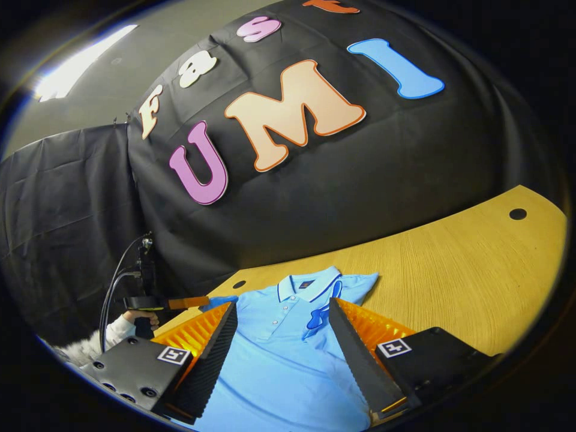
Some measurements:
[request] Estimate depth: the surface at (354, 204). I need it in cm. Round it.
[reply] about 50 cm
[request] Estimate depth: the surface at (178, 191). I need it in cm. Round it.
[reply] about 70 cm
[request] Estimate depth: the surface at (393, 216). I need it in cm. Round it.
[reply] about 47 cm
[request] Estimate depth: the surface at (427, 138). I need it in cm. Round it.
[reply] about 35 cm
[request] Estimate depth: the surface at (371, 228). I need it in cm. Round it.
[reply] about 51 cm
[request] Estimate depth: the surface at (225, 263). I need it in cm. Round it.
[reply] about 74 cm
